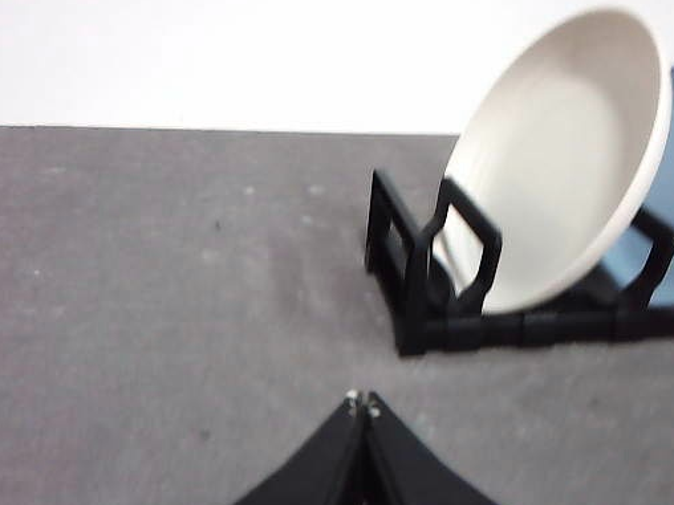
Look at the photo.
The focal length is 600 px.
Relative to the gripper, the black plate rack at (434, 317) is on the right.
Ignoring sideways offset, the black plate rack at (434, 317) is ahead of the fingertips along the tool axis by 24 centimetres.
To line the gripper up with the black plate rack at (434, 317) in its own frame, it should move 5 centimetres right and 8 centimetres down.
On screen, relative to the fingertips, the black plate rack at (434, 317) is higher.
